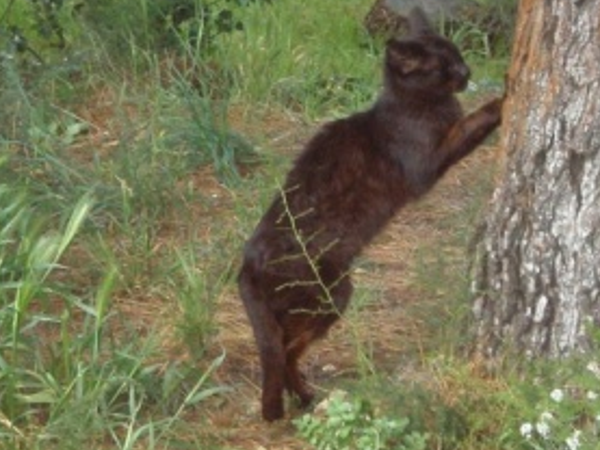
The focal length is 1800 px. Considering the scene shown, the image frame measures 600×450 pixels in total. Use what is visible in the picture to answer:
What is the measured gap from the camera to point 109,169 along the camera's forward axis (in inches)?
241

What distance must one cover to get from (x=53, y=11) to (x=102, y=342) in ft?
10.3

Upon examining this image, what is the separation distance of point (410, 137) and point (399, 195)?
0.19 metres

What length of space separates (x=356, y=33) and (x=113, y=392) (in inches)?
210

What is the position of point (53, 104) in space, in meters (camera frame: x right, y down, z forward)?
(-0.93, -0.45, 6.79)

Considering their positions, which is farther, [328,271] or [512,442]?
[328,271]

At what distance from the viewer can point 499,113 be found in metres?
5.37

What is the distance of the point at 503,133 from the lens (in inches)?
183

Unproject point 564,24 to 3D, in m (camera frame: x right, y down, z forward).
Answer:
(0.64, -0.49, 4.35)

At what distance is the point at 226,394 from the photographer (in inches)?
196

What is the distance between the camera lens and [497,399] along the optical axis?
4370mm

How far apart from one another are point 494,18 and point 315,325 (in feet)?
13.5

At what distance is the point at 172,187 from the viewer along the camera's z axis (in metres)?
6.10

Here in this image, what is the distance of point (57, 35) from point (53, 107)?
1.17 metres

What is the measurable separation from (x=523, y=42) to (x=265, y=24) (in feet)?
11.5

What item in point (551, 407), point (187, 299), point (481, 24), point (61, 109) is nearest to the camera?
point (551, 407)

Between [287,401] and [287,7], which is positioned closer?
[287,401]

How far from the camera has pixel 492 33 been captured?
8.87 metres

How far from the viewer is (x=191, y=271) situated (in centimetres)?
524

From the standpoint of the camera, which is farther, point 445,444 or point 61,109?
point 61,109

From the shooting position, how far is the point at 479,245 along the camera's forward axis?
4728 millimetres

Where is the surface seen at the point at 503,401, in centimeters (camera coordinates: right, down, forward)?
(49, 42, 432)

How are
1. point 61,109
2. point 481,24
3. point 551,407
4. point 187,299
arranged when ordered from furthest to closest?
point 481,24
point 61,109
point 187,299
point 551,407
